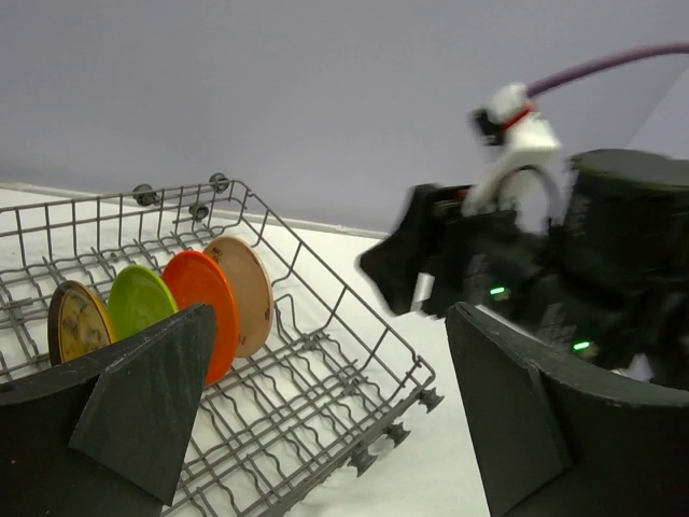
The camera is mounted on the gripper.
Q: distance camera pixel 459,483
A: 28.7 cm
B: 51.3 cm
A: B
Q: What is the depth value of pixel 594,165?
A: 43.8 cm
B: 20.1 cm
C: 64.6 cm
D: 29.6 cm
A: B
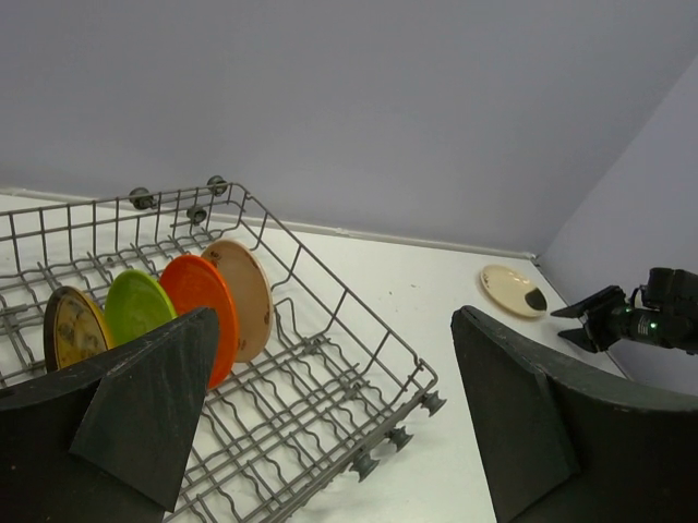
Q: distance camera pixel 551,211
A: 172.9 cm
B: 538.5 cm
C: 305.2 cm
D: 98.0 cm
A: D
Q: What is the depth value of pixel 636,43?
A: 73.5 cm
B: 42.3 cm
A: A
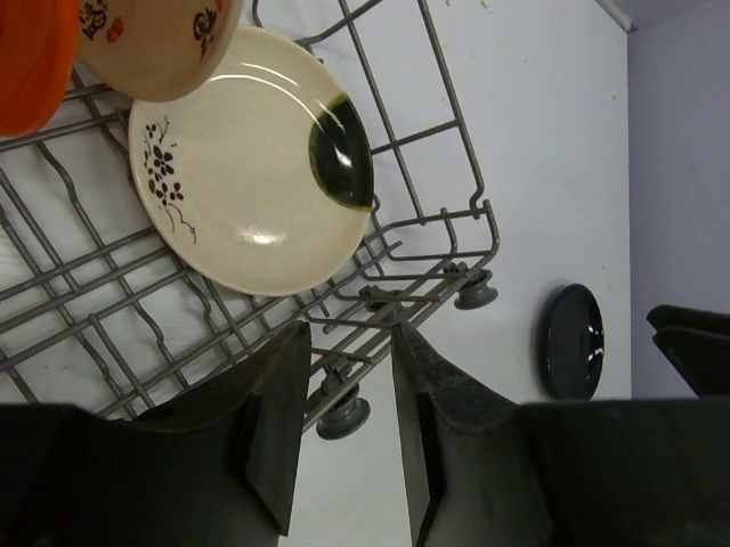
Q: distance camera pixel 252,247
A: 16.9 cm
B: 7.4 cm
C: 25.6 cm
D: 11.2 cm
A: C
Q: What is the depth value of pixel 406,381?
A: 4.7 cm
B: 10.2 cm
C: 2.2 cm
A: B
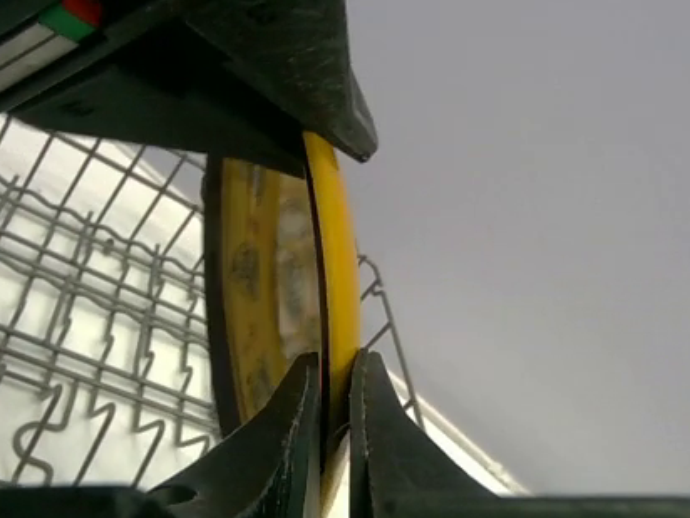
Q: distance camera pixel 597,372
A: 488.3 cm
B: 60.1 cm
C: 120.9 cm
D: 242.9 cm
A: B
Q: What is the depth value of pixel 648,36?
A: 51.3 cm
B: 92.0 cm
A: A
